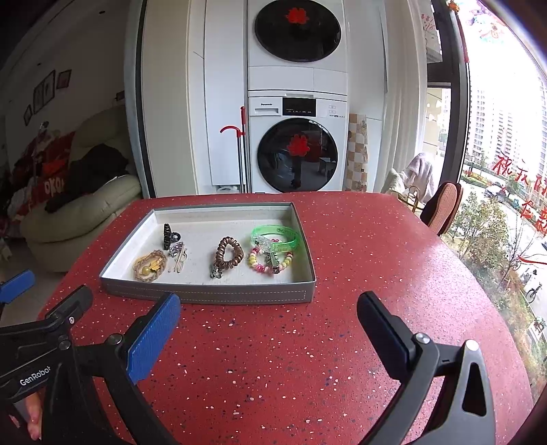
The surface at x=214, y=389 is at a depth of 153 mm.
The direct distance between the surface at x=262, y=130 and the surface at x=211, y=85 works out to 439 mm.
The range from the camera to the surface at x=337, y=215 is 430 mm.
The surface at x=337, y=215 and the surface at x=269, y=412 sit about 383 mm from each other.
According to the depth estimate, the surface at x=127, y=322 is 206 mm from the camera.
